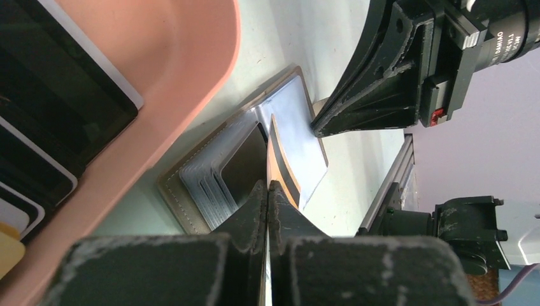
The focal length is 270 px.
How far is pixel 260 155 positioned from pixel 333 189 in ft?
0.504

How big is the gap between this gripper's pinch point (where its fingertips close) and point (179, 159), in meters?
0.049

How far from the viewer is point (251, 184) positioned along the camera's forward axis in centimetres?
15.8

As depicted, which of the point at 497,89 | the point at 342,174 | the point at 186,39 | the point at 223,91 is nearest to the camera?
the point at 186,39

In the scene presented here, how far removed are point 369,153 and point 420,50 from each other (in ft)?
0.839

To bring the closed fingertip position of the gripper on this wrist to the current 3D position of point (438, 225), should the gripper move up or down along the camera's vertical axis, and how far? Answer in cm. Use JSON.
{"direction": "down", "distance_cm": 8.1}

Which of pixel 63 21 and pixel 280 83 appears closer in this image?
pixel 63 21

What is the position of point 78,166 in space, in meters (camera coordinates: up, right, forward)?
(-0.004, -0.067, 0.094)

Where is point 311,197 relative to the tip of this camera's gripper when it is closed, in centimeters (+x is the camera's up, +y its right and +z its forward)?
(-2.3, 3.8, 10.6)

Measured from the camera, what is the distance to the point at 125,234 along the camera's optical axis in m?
0.119

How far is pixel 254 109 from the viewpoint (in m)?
0.179

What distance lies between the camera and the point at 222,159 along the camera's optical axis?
0.141m

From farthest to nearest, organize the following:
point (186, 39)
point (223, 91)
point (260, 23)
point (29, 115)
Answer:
point (260, 23), point (223, 91), point (186, 39), point (29, 115)

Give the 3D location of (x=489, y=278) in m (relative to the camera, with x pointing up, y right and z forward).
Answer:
(-0.292, 0.510, 0.634)

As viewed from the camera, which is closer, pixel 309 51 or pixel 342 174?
pixel 309 51

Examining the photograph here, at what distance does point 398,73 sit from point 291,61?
87 millimetres

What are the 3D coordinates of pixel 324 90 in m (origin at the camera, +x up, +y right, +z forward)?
(0.066, 0.055, 0.281)

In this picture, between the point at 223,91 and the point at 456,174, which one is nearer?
the point at 223,91

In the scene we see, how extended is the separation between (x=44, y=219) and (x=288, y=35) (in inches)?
8.13

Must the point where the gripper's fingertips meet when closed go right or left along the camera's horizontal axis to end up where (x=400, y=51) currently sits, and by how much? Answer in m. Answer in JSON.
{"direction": "right", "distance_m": 0.076}

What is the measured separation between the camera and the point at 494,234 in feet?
1.038

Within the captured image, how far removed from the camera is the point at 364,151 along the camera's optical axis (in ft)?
1.247

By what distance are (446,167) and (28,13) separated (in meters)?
0.748

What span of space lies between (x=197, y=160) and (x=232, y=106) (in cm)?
5.1

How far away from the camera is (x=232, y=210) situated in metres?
0.145

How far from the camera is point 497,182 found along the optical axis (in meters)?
0.599

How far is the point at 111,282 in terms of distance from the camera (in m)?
0.030
